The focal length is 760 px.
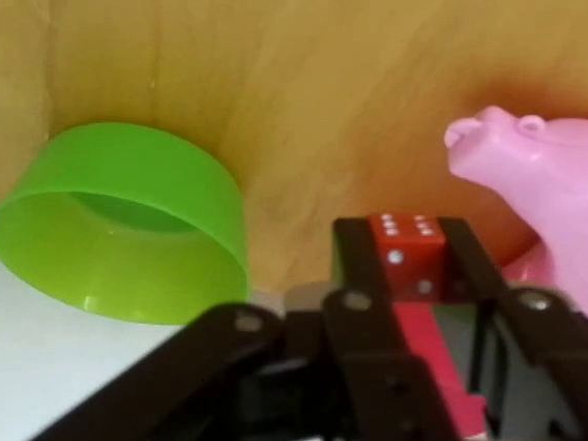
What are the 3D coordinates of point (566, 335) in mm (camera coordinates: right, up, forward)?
(42, -18, 119)

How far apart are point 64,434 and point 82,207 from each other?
1.011 feet

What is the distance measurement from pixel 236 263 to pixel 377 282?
0.224 meters

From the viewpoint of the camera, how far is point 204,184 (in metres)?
0.320

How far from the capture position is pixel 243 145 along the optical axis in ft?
1.101

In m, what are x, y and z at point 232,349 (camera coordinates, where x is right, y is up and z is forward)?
(-0.009, -0.019, 0.114)

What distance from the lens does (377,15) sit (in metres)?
0.261

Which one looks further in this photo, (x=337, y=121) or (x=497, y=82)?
(x=337, y=121)

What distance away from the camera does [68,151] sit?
0.313 metres

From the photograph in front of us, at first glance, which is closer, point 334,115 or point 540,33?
point 540,33

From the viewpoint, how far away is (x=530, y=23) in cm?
25.7

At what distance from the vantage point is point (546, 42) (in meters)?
0.264

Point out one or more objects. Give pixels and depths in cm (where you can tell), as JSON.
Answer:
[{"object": "green bowl", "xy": [128, 154], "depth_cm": 31.0}, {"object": "pinkish-red strip", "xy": [444, 368]}]

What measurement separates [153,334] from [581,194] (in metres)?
0.340

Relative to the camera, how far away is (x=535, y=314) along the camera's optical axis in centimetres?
12.7

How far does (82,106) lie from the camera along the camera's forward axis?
0.326m

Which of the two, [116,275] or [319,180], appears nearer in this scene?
[319,180]

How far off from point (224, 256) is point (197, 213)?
0.075m
